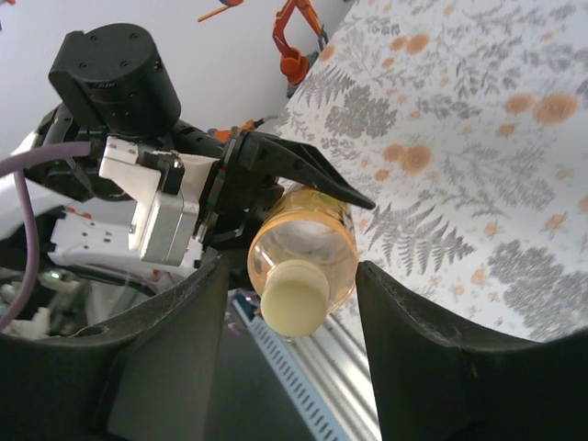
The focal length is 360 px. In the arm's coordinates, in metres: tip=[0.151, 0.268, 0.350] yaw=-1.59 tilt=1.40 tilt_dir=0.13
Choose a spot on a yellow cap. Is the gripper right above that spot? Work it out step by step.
Yellow cap: pixel (294, 297)
Spot straight below the gripper: (308, 272)
Gap right in the image ≈ -0.007 m
Gap up in the image ≈ -0.010 m
Image right, in the arm's axes = (cos(yaw), sin(yaw)) = (cos(-1.59), sin(-1.59)) = (-0.019, -1.000)
Image up, in the arm's axes = (-sin(yaw), cos(yaw)) = (1.000, -0.019)
Move = gap right · image right + gap up · image up = -0.007 · (-0.019, -1.000) + (-0.010) · (1.000, -0.019) = (-0.010, 0.007) m
Target = tip + move = (0.151, 0.268) + (-0.010, 0.007) = (0.141, 0.275) m
Distance to move = √((-0.010)² + 0.007²) = 0.012 m
Lined up (within 0.02 m)? 0.012 < 0.02, so yes
